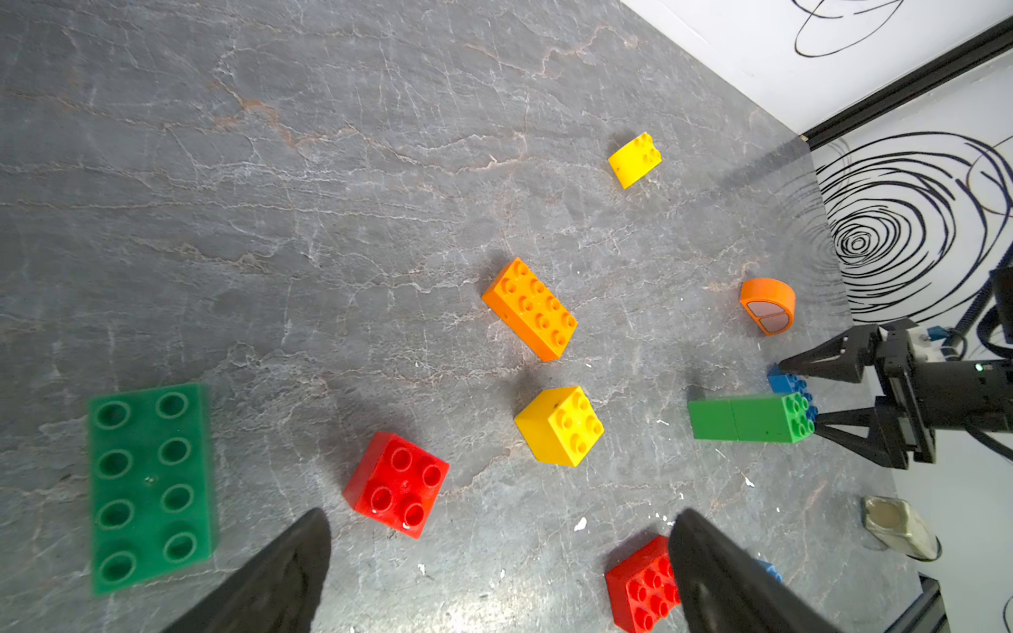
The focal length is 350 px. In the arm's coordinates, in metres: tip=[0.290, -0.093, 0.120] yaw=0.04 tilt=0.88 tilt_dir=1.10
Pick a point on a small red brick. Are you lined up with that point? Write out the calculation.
Small red brick: pixel (395, 481)
Spot straight below the gripper: (418, 484)
Error right in the picture: about -0.010 m
Error up in the picture: about 0.002 m
Picture right, in the arm's axes = (cos(yaw), sin(yaw)) = (cos(0.04), sin(0.04)) = (0.999, 0.040)
Picture up, in the arm's axes = (-sin(yaw), cos(yaw)) = (-0.040, 0.999)
Move = error right * picture right + error up * picture up = -0.010 * (0.999, 0.040) + 0.002 * (-0.040, 0.999) = (-0.010, 0.002) m
Goal = tip + move = (0.290, -0.093) + (-0.010, 0.002) = (0.280, -0.091) m
Distance to move = sqrt((-0.010)^2 + 0.002^2) = 0.010 m
Lined up (within 0.02 m)? 0.010 < 0.02, so yes
